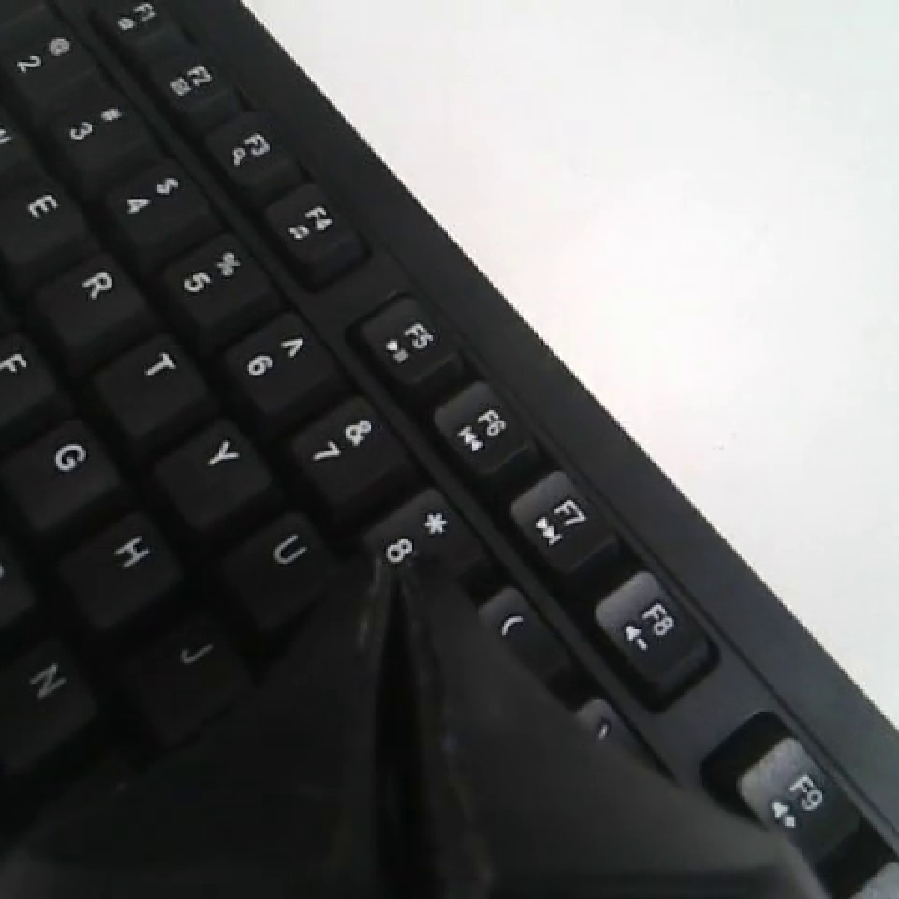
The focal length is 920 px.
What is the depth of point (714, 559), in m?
0.139
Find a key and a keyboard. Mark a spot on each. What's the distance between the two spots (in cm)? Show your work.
Key: at (283, 373), depth ≈ 14.9 cm
Keyboard: at (139, 356), depth ≈ 15.0 cm
Gap across the image ≈ 2.4 cm
Depth gap = 15.0 − 14.9 = 0.1 cm
Straight-line distance = √(gap across the image² + depth gap²) = √(2.4² + 0.1²) = 2.4 cm
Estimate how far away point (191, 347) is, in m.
0.153
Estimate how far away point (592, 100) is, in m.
0.198
